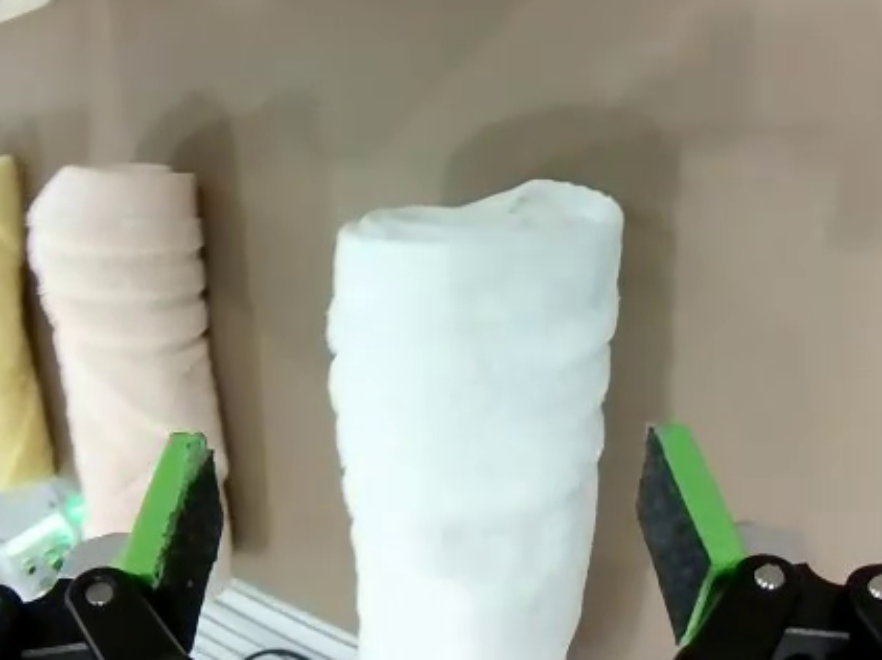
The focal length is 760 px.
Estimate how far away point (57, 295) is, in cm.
30.5
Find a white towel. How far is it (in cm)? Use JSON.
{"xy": [475, 412], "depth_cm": 20.7}
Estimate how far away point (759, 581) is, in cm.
9.3
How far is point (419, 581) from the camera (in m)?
0.218
